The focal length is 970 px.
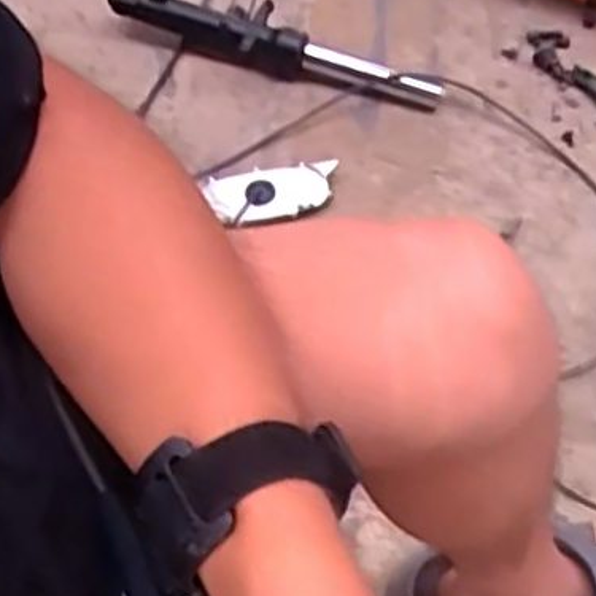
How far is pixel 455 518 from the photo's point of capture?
475 mm

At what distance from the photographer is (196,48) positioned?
1019 mm

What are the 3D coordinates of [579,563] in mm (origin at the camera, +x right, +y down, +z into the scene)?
(195, 184, 666)

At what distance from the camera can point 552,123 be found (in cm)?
98.5

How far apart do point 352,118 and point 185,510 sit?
29.87 inches

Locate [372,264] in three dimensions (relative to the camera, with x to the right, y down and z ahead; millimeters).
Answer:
(28, -12, 362)

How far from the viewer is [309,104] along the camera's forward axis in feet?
3.285

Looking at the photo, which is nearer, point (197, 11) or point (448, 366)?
point (448, 366)

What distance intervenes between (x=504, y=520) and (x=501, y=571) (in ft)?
0.286

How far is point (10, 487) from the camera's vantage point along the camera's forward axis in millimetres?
385

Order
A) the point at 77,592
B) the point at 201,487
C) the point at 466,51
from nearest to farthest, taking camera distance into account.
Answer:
the point at 201,487, the point at 77,592, the point at 466,51

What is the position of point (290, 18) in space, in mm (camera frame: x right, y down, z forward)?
(-9, -308, 1074)

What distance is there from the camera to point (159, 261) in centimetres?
32.2

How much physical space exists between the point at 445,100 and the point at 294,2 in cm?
21.7

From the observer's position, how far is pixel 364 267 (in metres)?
0.362

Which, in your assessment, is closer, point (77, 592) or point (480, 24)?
point (77, 592)

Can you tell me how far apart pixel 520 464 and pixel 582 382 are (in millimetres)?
404

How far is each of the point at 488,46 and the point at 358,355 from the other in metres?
0.767

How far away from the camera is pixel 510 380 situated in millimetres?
361

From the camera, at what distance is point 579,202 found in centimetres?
93.1

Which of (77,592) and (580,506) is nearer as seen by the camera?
(77,592)

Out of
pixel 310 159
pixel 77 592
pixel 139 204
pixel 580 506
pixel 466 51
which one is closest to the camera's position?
pixel 139 204

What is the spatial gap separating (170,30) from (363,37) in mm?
206
